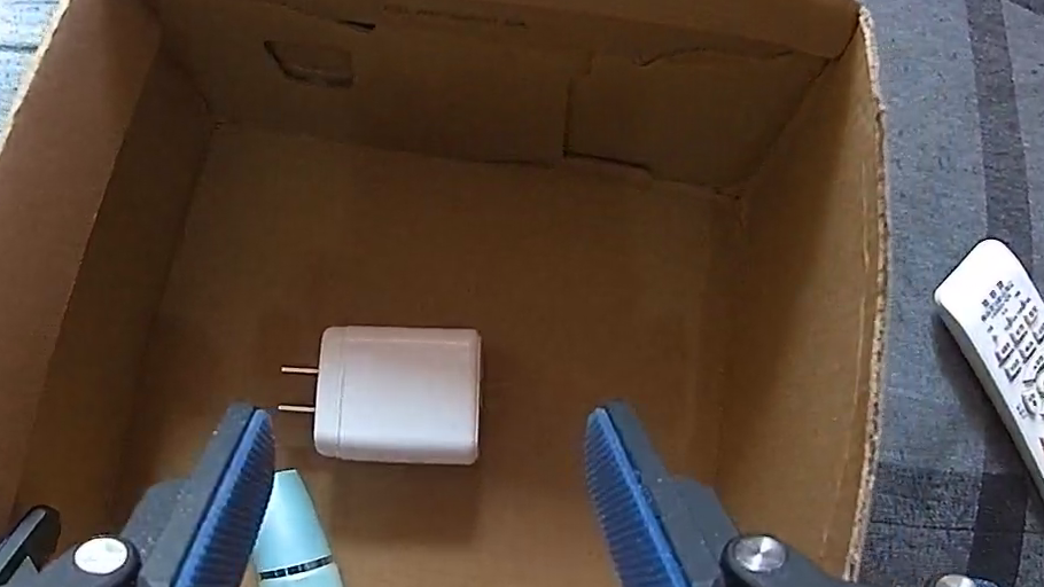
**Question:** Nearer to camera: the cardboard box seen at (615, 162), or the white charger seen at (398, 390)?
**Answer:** It's the white charger.

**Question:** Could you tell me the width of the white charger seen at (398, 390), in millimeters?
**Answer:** Best guess: 50 mm.

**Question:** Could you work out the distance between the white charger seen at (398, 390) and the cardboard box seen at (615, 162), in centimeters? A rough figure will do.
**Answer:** roughly 11 cm

